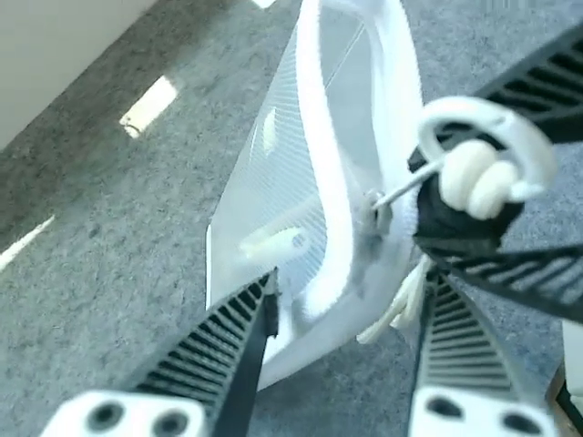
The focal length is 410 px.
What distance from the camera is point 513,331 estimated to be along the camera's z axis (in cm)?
24.6

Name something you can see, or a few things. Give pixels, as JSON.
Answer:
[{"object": "short white stick", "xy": [274, 244]}, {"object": "metal slider", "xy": [373, 210]}]

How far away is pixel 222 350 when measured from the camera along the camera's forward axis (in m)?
0.089

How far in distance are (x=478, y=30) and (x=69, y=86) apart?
405 millimetres

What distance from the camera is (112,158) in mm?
375

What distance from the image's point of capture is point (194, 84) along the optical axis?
398 millimetres

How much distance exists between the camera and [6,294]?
330mm

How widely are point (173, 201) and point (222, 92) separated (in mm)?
118

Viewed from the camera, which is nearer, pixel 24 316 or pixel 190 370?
pixel 190 370

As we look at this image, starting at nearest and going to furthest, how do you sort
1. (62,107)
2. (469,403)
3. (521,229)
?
1. (469,403)
2. (521,229)
3. (62,107)

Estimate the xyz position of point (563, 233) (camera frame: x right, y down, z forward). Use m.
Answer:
(0.175, 0.009, 0.267)

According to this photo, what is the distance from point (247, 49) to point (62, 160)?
20.5 centimetres

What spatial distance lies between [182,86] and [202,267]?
0.638ft

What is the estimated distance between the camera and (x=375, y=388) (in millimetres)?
245

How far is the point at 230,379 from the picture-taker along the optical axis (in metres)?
0.082

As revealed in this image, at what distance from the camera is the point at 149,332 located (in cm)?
29.1

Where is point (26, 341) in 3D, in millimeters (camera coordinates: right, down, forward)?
(-199, 91, 307)

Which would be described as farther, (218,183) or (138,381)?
(218,183)
